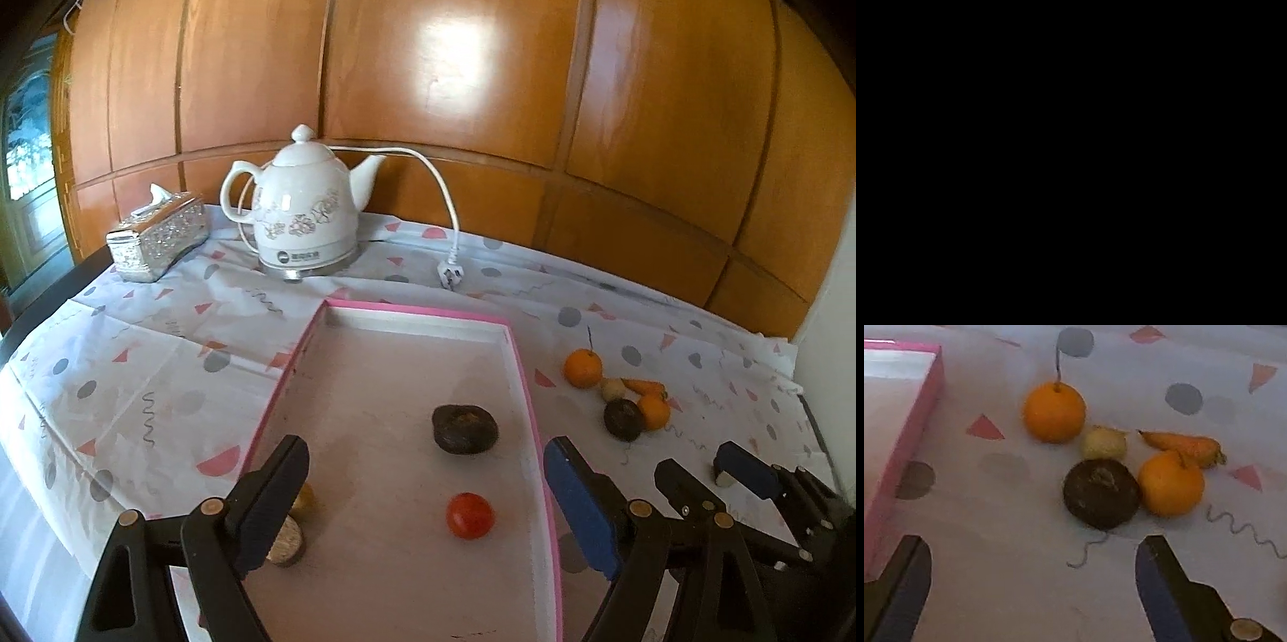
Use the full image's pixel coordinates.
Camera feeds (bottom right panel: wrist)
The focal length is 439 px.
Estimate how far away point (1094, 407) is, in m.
0.315
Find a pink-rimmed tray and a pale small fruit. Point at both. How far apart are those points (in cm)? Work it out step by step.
Pink-rimmed tray: pixel (913, 419), depth ≈ 25.5 cm
Pale small fruit: pixel (1104, 442), depth ≈ 26.3 cm
Gap in the image plane ≈ 11.5 cm
Depth gap = 26.3 - 25.5 = 0.8 cm
Straight-line distance = sqrt(gap in the image plane^2 + depth gap^2) = sqrt(11.5^2 + 0.8^2) = 11.5 cm
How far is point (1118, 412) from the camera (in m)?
0.315
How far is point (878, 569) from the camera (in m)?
0.202
